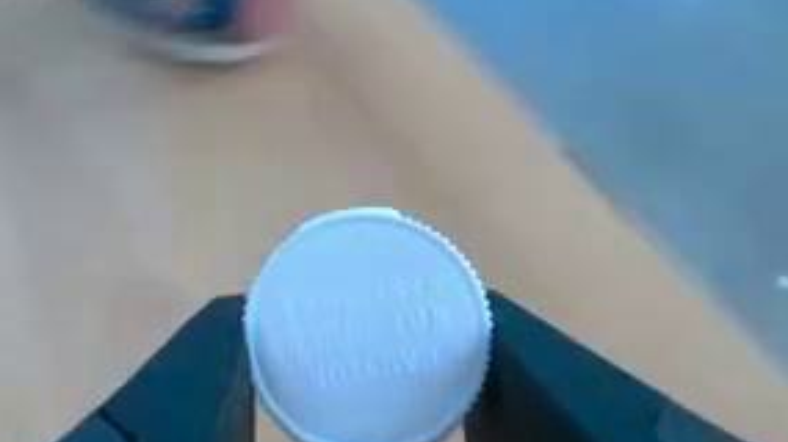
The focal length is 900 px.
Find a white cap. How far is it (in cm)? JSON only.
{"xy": [366, 319], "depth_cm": 9.4}
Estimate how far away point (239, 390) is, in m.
0.085
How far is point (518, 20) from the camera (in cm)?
149.9
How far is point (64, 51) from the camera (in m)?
0.293
